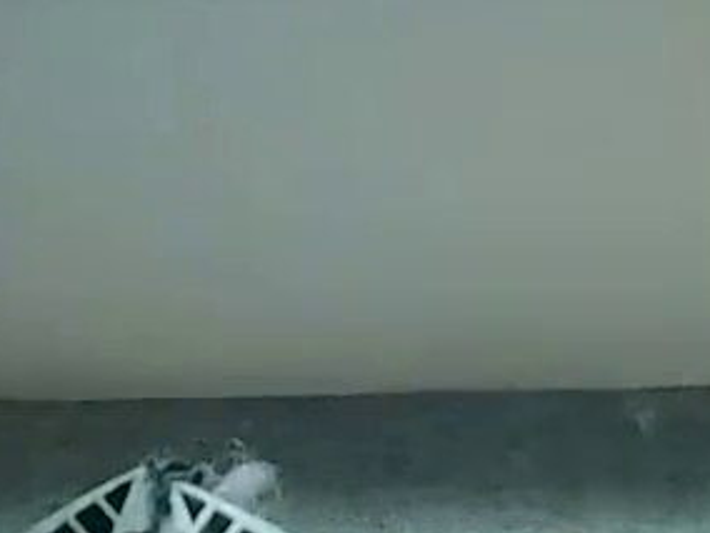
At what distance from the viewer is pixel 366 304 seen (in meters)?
0.531

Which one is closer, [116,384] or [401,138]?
[401,138]

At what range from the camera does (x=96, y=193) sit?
50.6cm

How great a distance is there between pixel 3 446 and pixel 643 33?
33.3cm

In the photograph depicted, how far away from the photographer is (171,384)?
54.7 centimetres

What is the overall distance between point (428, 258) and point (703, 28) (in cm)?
14.6

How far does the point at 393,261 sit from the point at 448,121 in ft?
0.227

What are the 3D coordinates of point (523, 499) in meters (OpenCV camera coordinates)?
(0.069, 0.095, 0.469)

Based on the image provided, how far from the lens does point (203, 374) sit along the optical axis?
545 millimetres

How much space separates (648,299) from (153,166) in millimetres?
233

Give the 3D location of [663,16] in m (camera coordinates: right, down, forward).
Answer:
(0.123, -0.100, 0.479)

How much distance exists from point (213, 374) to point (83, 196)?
0.354ft

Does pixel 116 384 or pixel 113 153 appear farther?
pixel 116 384

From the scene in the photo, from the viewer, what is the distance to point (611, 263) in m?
0.525

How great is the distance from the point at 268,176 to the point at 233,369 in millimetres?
101

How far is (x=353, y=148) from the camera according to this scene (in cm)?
50.0

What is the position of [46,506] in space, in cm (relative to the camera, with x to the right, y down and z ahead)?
(-13.1, 10.2, 46.5)

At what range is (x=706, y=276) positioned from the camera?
1.732 ft

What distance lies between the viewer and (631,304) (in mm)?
533

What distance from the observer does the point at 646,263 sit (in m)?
0.525
